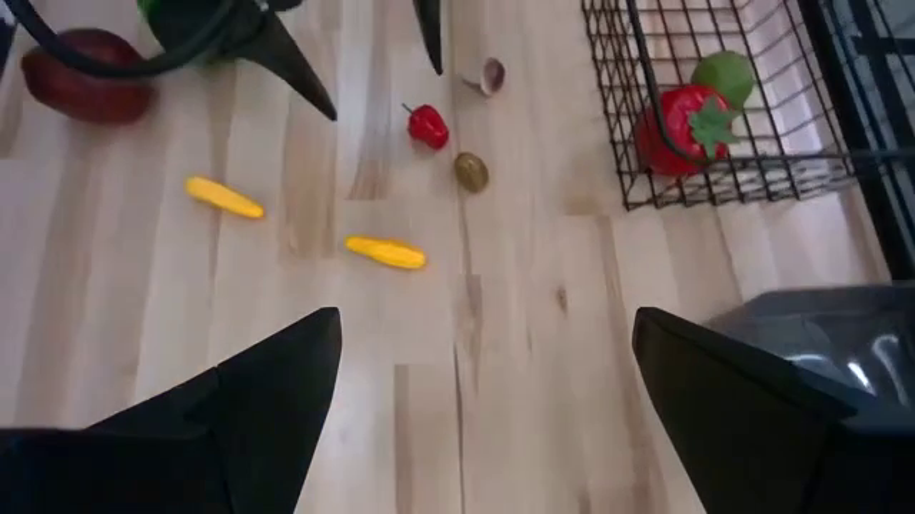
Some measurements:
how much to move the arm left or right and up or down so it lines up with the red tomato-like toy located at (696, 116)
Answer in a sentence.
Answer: Move 16.3 centimeters right and 3.1 centimeters up to align with the red tomato-like toy located at (696, 116).
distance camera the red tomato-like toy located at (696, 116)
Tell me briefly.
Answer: Depth: 33.4 centimeters.
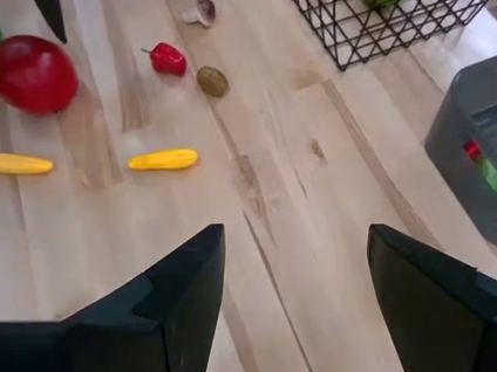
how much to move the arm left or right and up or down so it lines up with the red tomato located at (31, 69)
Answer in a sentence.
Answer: Move 21.6 centimeters left and 3.0 centimeters up to align with the red tomato located at (31, 69).
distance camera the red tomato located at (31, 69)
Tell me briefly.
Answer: Depth: 32.5 centimeters.
